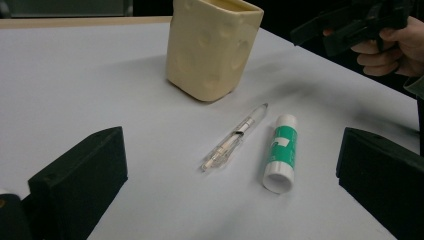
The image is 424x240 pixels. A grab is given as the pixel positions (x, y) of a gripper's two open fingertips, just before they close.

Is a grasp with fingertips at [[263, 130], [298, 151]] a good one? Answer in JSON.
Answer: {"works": true}

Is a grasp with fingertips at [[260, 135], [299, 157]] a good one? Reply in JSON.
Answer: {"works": true}

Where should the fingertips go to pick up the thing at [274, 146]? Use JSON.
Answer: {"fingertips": [[257, 144], [298, 160]]}

